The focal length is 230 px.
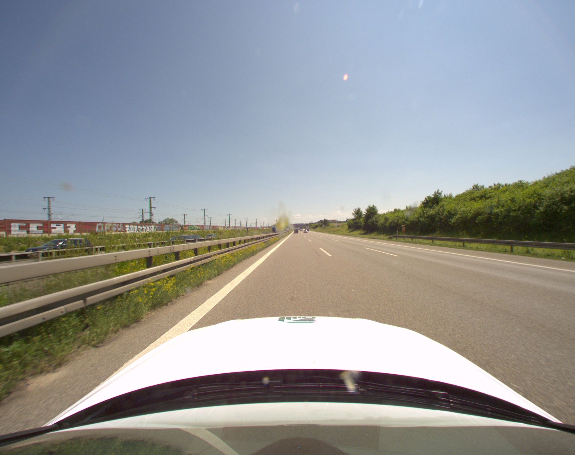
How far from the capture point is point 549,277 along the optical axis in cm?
667

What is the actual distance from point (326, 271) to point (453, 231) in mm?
32281

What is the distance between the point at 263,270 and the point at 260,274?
3.10 feet

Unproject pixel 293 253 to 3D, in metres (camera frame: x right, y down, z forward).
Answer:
(0.39, 1.67, 14.94)

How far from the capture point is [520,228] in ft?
77.4

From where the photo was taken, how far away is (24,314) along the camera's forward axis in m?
2.76

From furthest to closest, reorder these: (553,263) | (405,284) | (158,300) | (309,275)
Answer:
(553,263)
(309,275)
(405,284)
(158,300)

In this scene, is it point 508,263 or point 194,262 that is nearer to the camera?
point 194,262

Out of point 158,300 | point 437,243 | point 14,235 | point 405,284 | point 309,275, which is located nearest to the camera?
point 158,300

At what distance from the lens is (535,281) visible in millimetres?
6338

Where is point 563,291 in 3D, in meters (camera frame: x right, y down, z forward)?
(6.40, 1.47, 5.16)

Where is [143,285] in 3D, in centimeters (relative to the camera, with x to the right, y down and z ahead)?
(-277, 110, 449)

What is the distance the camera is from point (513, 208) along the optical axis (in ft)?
70.6

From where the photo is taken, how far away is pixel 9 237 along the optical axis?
101 feet

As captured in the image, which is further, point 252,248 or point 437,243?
point 437,243

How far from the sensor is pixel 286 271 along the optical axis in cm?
851

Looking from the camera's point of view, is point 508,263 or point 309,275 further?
point 508,263

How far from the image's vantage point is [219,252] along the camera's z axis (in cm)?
994

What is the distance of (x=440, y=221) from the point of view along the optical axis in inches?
1366

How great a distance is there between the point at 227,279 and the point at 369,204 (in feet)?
203

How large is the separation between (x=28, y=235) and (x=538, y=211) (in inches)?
2364

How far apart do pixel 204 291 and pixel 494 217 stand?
98.0ft

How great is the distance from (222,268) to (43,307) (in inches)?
211
